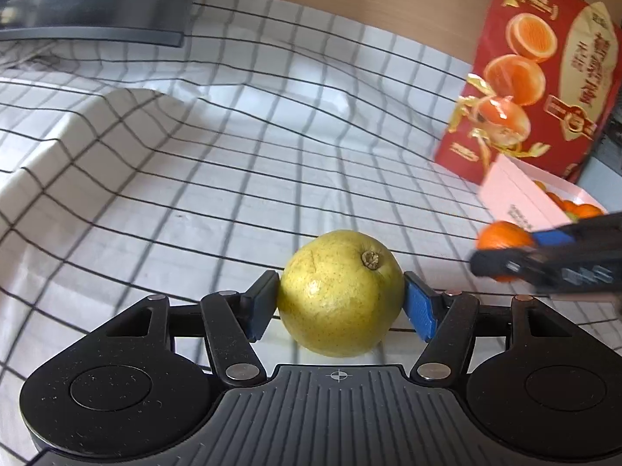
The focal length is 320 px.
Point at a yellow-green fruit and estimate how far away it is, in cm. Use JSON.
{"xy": [340, 299], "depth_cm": 11.5}
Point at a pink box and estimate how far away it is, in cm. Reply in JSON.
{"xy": [509, 193], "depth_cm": 34.6}
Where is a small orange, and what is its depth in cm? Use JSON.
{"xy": [581, 209], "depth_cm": 33.4}
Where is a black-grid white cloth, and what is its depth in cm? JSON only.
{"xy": [179, 174], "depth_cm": 25.3}
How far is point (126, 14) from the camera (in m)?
0.260
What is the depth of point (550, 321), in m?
0.072
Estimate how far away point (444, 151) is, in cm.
46.4
